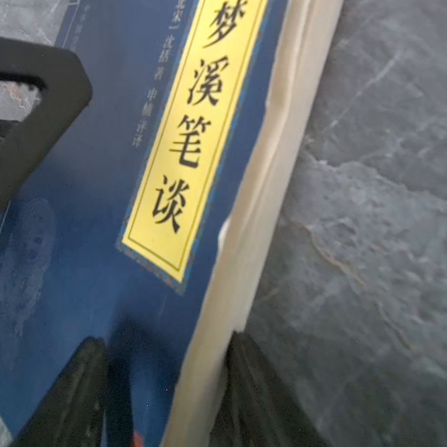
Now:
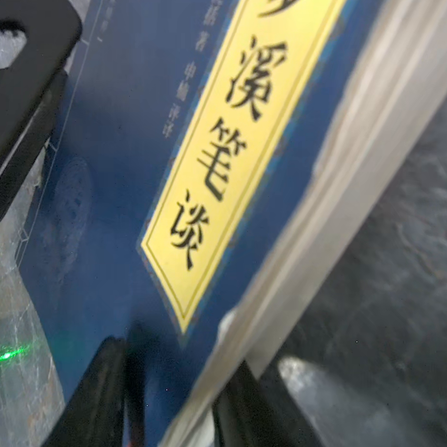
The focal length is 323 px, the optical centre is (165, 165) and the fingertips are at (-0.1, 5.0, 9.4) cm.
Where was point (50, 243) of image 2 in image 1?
[2, 298]
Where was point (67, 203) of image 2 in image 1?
[25, 246]
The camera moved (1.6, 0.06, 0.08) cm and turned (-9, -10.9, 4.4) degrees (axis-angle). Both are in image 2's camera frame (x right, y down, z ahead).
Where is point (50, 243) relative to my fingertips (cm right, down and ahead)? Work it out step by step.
Same point in image 1: (2, 298)
Lens distortion: small
Without the rotation = (2, 298) rotated by (9, 10.9, -4.4) degrees = (86, 243)
Shift in x = 86 − 50 = 36 px
Pixels from centre = 86 − 165 = -79 px
Depth = (focal length × move right − pixels from centre × move ahead) / shift = (323 × 1.6 − (-79) × 0.08) / 36 = (516.8 − (-6.32)) / 36 = 523.12 / 36 = 14.5 cm
Right of the camera ≈ -5.2 cm
Down from the camera ≈ 3.3 cm
Offset = (right, down, depth) − fingertips = (-5.2, 3.3, 14.5) − (-0.1, 5.0, 9.4) = (-5.1, -1.7, 5.1) cm
Is that point where the fingertips would close? no
